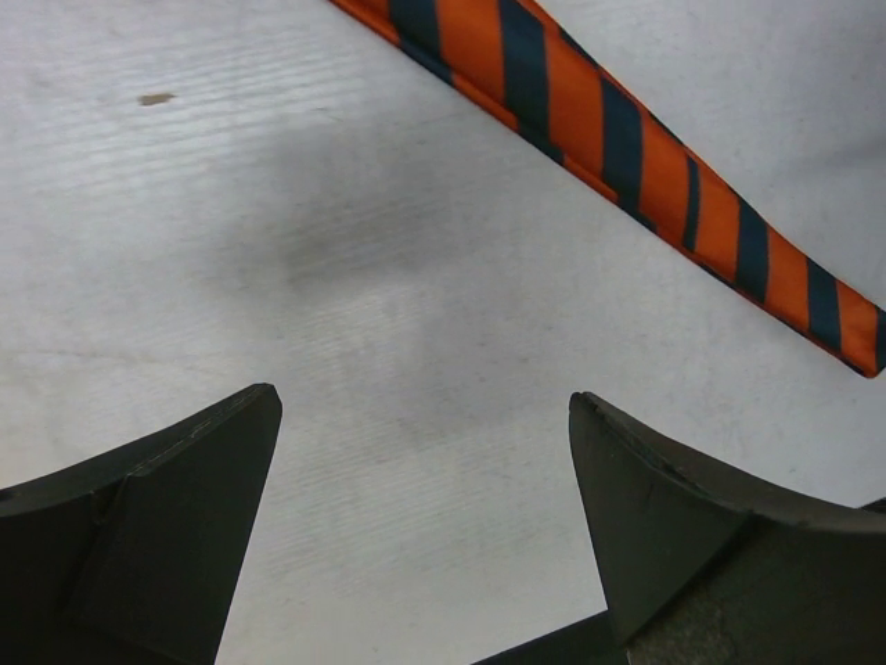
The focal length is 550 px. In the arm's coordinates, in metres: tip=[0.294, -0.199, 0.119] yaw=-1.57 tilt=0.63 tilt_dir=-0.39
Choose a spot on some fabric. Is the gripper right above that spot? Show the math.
Fabric: pixel (500, 51)
Where the gripper would land: (371, 306)
Error right in the image ~ 0.054 m
Error up in the image ~ 0.105 m
Image right, in the arm's axes = (cos(yaw), sin(yaw)) = (cos(-1.57), sin(-1.57)) = (0.001, -1.000)
Image up, in the arm's axes = (-sin(yaw), cos(yaw)) = (1.000, 0.001)
Move = error right * image right + error up * image up = 0.054 * (0.001, -1.000) + 0.105 * (1.000, 0.001) = (0.105, -0.054) m
Goal = tip + move = (0.294, -0.199) + (0.105, -0.054) = (0.399, -0.253) m
Distance to move = sqrt(0.105**2 + (-0.054)**2) = 0.118 m
Lined up (within 0.02 m)? 0.118 >= 0.02, so no
